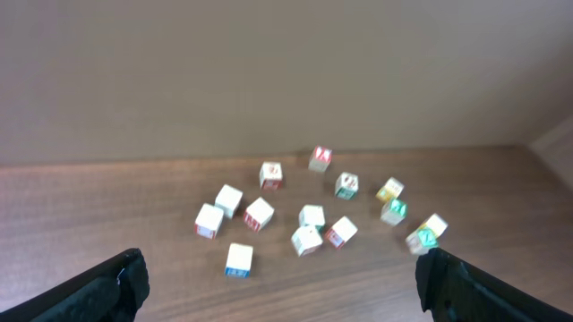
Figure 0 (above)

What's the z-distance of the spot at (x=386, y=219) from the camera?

50.2 centimetres

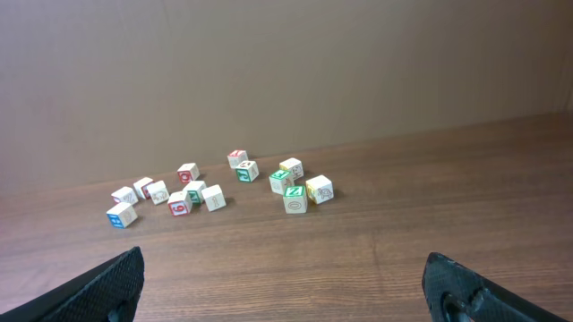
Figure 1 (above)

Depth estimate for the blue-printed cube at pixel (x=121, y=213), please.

48.1 centimetres

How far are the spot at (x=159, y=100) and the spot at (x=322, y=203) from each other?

40.0 centimetres

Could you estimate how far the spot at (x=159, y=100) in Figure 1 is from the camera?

59.9 centimetres

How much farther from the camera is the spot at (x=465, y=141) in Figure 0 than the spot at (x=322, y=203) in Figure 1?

25.9 centimetres

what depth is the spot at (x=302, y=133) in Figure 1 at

62.0 centimetres

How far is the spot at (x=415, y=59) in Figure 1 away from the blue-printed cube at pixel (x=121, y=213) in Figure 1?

59.2 centimetres

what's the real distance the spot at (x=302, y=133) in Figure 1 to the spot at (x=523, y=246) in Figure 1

40.9 centimetres

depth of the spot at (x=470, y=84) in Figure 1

55.6 centimetres

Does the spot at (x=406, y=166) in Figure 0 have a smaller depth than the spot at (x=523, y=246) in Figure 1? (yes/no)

no

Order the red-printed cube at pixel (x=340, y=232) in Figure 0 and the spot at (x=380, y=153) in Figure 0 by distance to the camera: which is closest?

the red-printed cube at pixel (x=340, y=232) in Figure 0

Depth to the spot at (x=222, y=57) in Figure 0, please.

34.7 centimetres

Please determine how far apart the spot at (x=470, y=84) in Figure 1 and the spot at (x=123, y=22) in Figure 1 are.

66.6 centimetres

